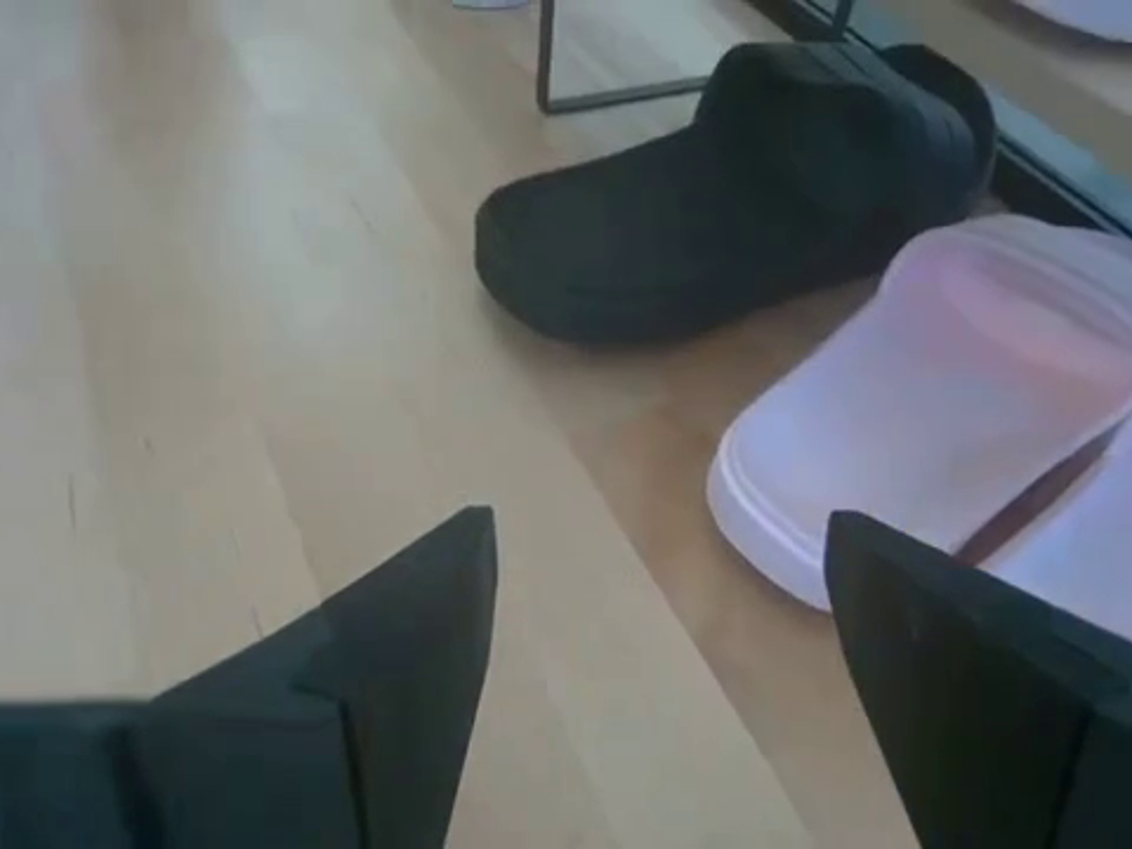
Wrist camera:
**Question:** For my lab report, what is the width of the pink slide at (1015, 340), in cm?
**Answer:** 8.6 cm

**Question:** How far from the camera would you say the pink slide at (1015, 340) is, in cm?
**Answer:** 29.9 cm

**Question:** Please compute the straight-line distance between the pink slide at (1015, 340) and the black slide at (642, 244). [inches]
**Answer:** 6.0 in

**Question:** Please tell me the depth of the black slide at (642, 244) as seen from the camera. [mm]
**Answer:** 311 mm

